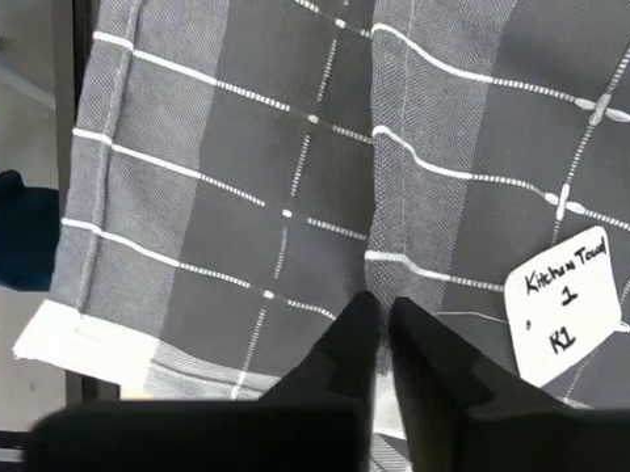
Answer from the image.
the spot at <11, 247> z-depth	50.5 centimeters
the white paper label at pixel <566, 308> depth from viewpoint	14.1 centimeters
distance from camera to the spot at <100, 367>	15.6 centimeters
